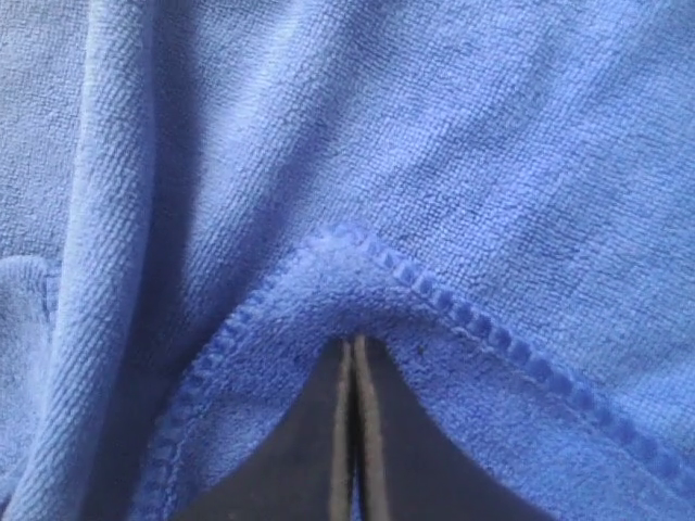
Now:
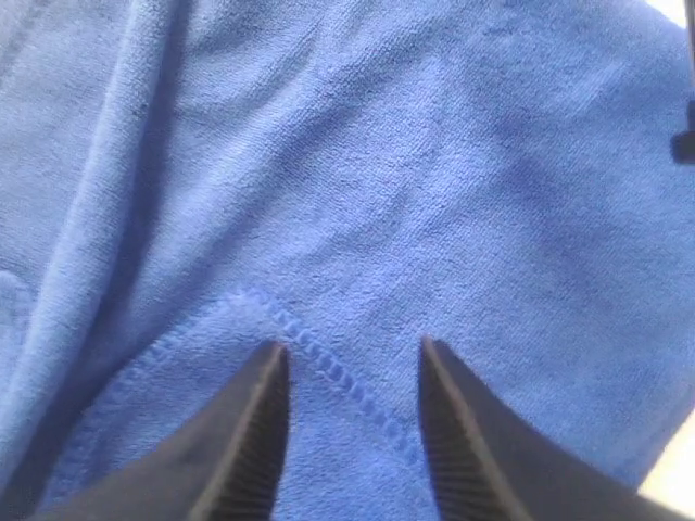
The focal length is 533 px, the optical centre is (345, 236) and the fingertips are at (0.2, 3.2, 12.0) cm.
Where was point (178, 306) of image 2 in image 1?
[250, 266]
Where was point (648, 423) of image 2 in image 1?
out of view
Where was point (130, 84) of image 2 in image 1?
out of view
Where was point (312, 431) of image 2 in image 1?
[461, 411]
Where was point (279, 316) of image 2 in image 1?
[384, 259]
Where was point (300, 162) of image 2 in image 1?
[379, 31]
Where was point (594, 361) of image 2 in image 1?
out of view
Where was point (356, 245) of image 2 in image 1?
[484, 140]
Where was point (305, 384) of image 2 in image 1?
[439, 347]
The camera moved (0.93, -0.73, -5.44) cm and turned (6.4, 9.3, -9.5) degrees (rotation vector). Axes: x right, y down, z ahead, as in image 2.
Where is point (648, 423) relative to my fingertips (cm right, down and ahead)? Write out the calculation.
Match in image 1: out of view, so can't triangulate
Depth by eye ≈ 17.8 cm
Right of the camera = (x − centre x) × depth ÷ focal length = (648 − 345) × 17.8 ÷ 533 = 10.1 cm
Down from the camera = (y − centre y) × depth ÷ focal length = (423 − 236) × 17.8 ÷ 533 = 6.2 cm
From the fingertips = (right, down, depth) − fingertips = (10.1, 6.2, 17.8) − (0.2, 3.2, 12.0) = (9.9, 3.0, 5.8) cm
Between the fingers? no
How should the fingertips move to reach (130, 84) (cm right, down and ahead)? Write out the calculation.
Match in image 1: out of view, so can't triangulate
Depth by eye ≈ 16.7 cm
Right of the camera = (x − centre x) × depth ÷ focal length = (130 − 345) × 16.7 ÷ 533 = -6.7 cm
Down from the camera = (y − centre y) × depth ÷ focal length = (84 − 236) × 16.7 ÷ 533 = -4.8 cm
From the fingertips = (right, down, depth) − fingertips = (-6.7, -4.8, 16.7) − (0.2, 3.2, 12.0) = (-6.9, -8.0, 4.7) cm
Between the fingers? no
